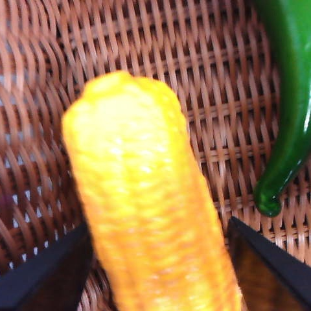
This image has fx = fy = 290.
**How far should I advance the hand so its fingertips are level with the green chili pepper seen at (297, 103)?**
0.015 meters

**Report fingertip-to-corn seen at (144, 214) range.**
0.032 meters

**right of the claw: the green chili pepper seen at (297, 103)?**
Yep

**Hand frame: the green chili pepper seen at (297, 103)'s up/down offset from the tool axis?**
Up 0.049 meters

